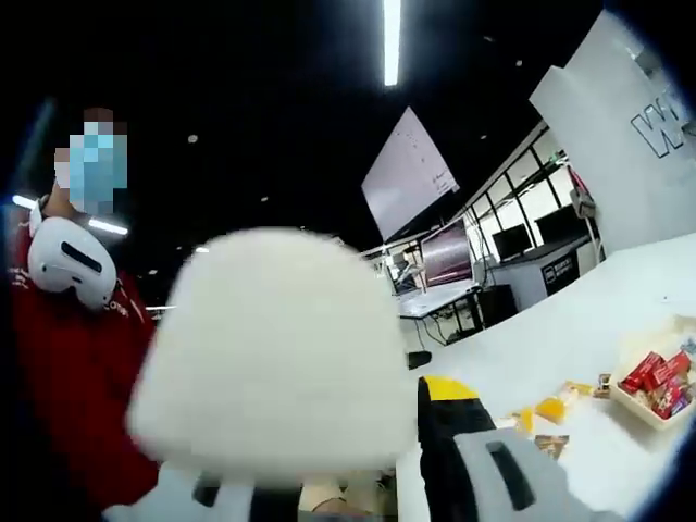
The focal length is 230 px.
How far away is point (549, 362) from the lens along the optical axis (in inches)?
11.03

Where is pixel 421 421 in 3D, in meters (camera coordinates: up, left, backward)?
(-0.055, -0.022, -0.070)

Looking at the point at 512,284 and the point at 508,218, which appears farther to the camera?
the point at 508,218

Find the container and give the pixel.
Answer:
(631, 405)

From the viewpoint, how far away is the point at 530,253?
2.27m

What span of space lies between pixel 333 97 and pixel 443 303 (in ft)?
6.84

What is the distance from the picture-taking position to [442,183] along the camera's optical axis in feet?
2.14

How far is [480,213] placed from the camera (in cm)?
478.3

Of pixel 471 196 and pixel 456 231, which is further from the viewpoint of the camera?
pixel 471 196

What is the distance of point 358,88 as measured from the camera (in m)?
1.64

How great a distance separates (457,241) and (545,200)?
3573 millimetres

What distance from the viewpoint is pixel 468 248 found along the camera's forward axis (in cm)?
72.0

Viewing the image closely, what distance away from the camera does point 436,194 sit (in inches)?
27.21

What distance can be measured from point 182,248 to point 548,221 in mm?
6044

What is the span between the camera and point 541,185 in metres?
2.78

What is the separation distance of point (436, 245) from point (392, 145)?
454 millimetres

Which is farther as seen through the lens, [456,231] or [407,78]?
[407,78]

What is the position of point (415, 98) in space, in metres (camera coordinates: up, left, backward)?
(1.872, -0.581, -1.890)
